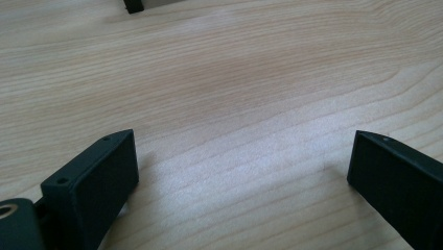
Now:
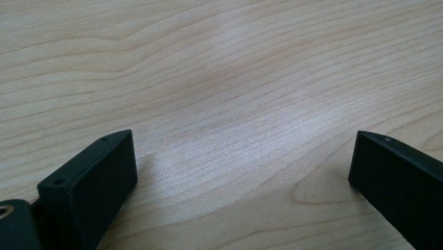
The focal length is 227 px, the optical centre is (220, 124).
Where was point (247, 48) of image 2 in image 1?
out of view
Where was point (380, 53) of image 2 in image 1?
out of view
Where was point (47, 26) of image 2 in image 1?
out of view
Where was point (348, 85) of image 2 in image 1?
out of view
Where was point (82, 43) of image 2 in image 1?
out of view
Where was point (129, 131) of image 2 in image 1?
on the gripper
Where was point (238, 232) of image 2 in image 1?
out of view
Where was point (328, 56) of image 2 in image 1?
out of view
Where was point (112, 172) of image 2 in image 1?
on the gripper
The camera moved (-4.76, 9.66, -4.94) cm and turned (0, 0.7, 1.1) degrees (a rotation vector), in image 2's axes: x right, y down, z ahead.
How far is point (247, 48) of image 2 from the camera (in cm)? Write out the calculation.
Same point in image 1: out of view, so can't triangulate
Depth by eye ~ 13.0 cm
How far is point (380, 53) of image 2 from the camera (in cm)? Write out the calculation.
Same point in image 1: out of view, so can't triangulate
Depth by eye ~ 12.8 cm
